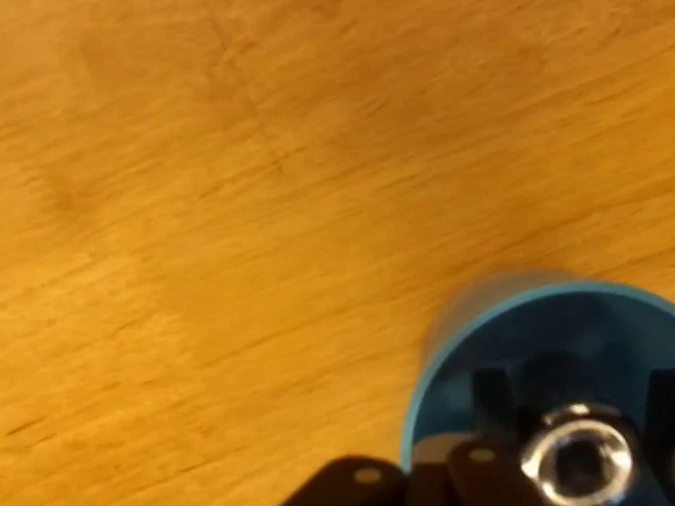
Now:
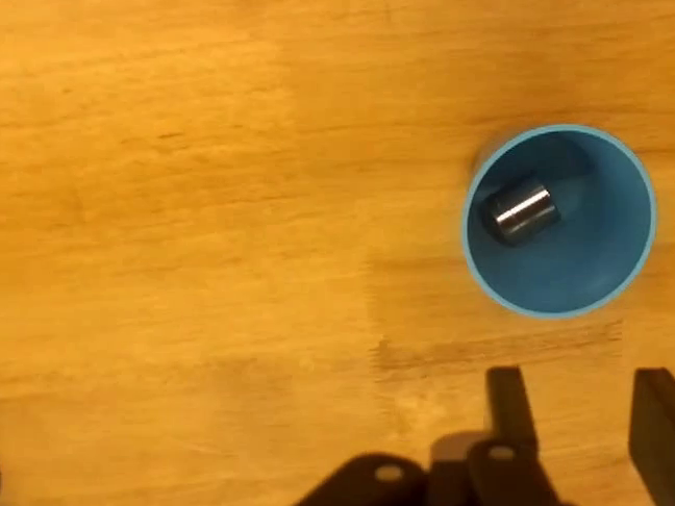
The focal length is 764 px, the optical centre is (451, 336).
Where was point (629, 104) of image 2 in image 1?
[668, 179]
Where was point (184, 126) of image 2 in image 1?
[39, 408]
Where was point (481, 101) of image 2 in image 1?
[451, 242]
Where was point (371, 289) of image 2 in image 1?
out of view
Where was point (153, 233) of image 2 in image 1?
out of view
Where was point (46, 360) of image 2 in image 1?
out of view
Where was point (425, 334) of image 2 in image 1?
out of view
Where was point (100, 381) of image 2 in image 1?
out of view
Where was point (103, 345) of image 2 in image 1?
out of view
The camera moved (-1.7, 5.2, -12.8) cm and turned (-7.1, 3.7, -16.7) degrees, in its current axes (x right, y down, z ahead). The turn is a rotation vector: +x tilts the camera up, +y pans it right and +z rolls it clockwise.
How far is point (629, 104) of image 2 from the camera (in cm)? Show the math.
Match in image 1: (668, 179)
Lens distortion: small
Without the rotation = (668, 179) rotated by (7.1, -3.7, 16.7) degrees = (671, 146)
Parallax in x = 671 − 629 = 42 px
Pixels from centre = 671 − 451 = 220 px
Depth = (focal length × move right − pixels from centre × move ahead) / parallax = (764 × (-1.7) − 220 × (-12.8)) / 42 = (-1298.8 − (-2816)) / 42 = 1517.2 / 42 = 36.1 cm
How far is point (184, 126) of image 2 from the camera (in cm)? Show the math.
Match in image 1: (39, 408)
Lens distortion: small
Without the rotation = (39, 408) rotated by (7.1, -3.7, 16.7) degrees = (-19, 181)
Parallax in x = -19 − 184 = -203 px
Pixels from centre = -19 − 451 = -470 px
Depth = (focal length × move right − pixels from centre × move ahead) / parallax = (764 × (-1.7) − (-470) × (-12.8)) / (-203) = (-1298.8 − 6016) / (-203) = -7314.8 / (-203) = 36.0 cm
